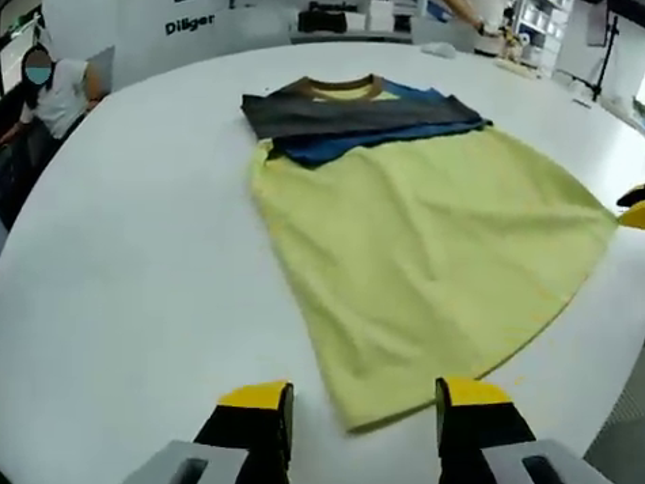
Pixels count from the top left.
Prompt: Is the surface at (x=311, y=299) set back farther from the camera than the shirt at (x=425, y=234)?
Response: no

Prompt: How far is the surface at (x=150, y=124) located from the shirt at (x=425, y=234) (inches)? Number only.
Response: 18.0

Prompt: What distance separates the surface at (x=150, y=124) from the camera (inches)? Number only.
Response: 15.3

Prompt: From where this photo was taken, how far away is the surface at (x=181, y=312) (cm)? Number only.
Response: 16.1

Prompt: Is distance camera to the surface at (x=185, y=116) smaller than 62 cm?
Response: yes

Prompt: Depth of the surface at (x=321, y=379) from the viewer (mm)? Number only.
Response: 133

